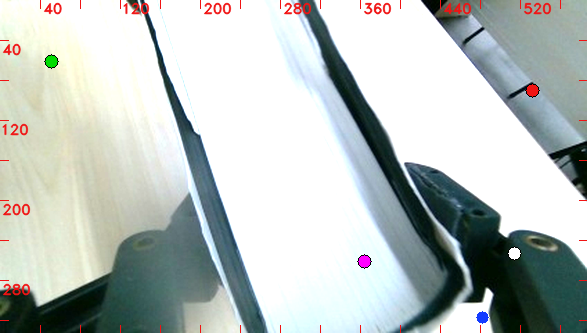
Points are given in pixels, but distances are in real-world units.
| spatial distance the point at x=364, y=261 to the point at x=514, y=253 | 0.031m |
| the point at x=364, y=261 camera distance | 0.074m |
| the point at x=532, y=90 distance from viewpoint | 1.423m |
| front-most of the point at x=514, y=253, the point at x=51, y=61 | The point at x=514, y=253 |
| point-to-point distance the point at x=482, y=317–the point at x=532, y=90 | 1.591m |
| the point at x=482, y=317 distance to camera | 0.264m |
